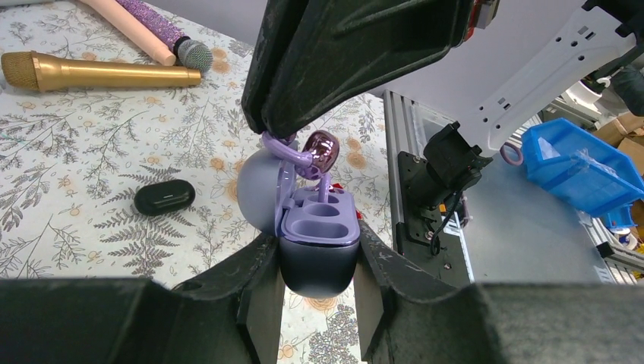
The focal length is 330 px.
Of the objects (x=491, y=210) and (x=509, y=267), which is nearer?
(x=509, y=267)

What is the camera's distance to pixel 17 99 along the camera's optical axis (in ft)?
1.324

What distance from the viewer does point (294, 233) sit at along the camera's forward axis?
0.104m

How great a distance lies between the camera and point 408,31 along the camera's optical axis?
11.6cm

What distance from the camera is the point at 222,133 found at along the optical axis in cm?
49.9

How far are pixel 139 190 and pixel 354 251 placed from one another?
0.346 meters

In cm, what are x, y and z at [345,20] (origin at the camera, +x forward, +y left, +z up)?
(9.2, -0.6, 4.7)

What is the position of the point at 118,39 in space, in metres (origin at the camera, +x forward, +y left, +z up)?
(0.537, 0.342, 0.244)

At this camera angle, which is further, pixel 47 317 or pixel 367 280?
pixel 367 280

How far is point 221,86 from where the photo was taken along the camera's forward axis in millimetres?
563

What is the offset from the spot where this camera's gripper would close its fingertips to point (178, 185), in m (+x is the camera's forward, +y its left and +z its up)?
(0.244, 0.173, 0.019)

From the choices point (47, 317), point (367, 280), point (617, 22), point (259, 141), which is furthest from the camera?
point (259, 141)

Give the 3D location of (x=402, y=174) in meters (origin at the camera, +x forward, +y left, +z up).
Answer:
(0.591, -0.142, 0.021)

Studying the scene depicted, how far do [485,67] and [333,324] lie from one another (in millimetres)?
645

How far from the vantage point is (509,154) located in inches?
32.15

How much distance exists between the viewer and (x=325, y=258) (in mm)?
101

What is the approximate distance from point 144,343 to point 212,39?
2.307ft

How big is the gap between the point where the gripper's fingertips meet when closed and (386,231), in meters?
0.375

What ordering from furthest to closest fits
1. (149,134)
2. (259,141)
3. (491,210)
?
(491,210) → (259,141) → (149,134)

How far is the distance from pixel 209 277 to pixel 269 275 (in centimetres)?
2.3

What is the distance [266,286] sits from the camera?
0.093 m

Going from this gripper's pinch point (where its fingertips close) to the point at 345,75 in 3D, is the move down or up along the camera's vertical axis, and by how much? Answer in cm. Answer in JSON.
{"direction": "up", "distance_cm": 5.4}

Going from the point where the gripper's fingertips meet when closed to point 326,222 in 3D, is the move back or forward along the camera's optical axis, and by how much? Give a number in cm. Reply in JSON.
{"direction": "back", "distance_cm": 4.0}

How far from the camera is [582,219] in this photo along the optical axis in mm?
762

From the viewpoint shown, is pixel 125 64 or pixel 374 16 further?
pixel 125 64

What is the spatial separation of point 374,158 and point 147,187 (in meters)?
0.379

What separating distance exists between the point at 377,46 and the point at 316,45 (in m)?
0.030
